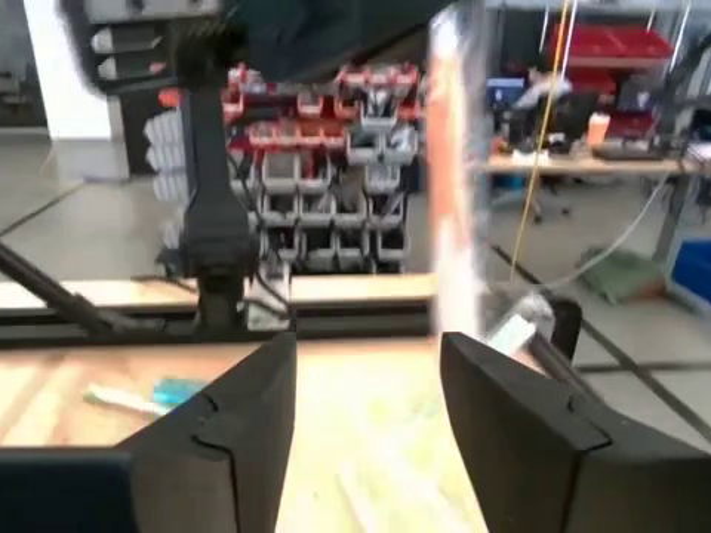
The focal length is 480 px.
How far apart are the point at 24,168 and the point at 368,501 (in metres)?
5.011

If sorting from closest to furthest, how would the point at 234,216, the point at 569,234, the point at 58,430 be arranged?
1. the point at 58,430
2. the point at 234,216
3. the point at 569,234

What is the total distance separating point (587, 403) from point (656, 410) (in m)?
2.106

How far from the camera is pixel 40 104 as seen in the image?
4.511 metres

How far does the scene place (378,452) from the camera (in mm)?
415

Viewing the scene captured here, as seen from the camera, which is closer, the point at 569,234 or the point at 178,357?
the point at 178,357

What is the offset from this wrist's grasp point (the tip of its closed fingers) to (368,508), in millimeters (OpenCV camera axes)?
(6, 165, 251)

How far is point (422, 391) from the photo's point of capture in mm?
498

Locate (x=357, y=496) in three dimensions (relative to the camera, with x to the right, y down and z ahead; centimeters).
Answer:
(0.1, 17.9, 36.9)

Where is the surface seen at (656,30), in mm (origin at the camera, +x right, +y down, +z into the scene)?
(2583, -2034, 4262)

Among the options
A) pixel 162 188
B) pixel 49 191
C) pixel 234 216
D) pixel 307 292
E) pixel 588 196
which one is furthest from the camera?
pixel 588 196

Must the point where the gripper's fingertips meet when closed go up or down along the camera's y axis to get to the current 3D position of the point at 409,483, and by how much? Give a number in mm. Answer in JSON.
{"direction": "down", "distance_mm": 156}

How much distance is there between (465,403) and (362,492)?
1.051 feet

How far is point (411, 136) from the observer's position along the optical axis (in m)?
2.062

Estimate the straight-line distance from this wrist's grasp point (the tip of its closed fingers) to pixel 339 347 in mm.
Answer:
463

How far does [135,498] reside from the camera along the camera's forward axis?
34mm

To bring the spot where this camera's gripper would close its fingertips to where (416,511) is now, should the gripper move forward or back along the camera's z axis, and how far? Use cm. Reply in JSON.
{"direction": "forward", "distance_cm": 25.2}

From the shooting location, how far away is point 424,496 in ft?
1.228

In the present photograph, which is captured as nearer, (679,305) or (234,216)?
(234,216)

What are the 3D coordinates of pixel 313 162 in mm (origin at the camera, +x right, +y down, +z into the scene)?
(-192, -464, 2116)

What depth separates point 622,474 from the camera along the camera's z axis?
0.053m

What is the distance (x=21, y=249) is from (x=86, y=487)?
3.439 meters

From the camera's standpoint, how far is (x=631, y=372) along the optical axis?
203.5 centimetres

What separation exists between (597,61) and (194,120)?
4.375 metres

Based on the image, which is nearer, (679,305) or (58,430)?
(58,430)

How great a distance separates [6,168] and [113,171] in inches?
37.82

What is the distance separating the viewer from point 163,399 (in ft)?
1.493
